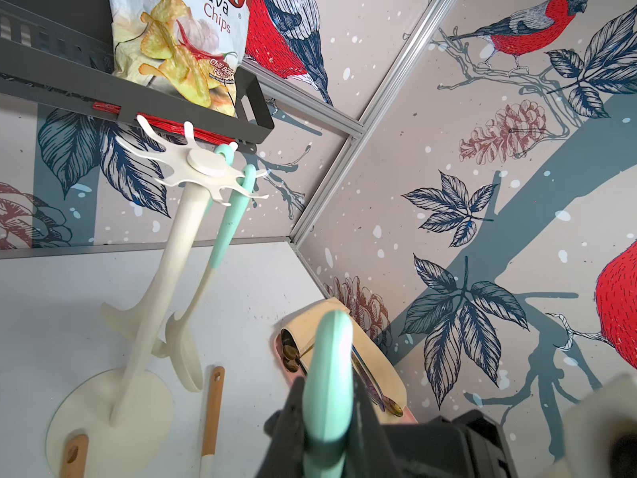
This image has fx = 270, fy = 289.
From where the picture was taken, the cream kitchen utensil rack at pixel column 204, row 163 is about 18.8 cm away.
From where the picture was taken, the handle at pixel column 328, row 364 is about 7.0 cm away.
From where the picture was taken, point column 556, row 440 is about 55.2 cm away.
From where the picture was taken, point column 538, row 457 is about 57.4 cm away.
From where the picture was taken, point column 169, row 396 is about 43.9 cm away.
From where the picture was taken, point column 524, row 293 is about 57.5 cm away.
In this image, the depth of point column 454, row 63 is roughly 63.9 cm.
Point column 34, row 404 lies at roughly 35.7 cm from the camera.
